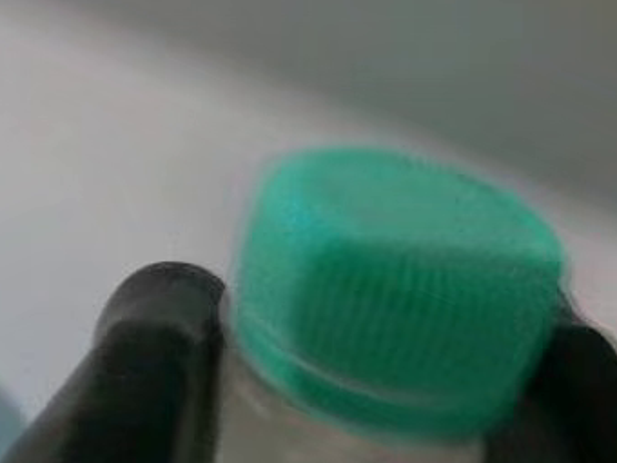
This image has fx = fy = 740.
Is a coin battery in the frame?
nope
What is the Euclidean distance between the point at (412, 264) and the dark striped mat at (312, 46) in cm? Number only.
not visible
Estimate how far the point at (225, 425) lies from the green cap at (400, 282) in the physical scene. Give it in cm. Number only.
2.7
